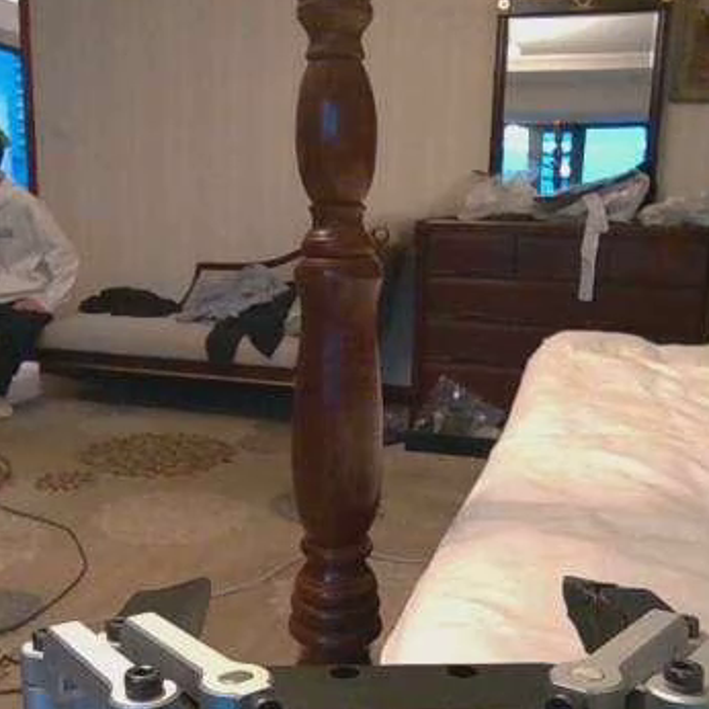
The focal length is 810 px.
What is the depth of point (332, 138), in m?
0.762
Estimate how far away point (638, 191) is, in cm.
315.9
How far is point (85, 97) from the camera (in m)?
4.137
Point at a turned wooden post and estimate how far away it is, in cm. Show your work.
Pixel: (337, 277)
Edges: (298, 286), (380, 287)
Size in the image = √((380 − 298)² + (287 − 286)²) = 82 px
True size ≈ 8.5 cm
Distance from the camera = focal length × true size / size in the image = 810 × 8.5 / 82 = 84.0 cm
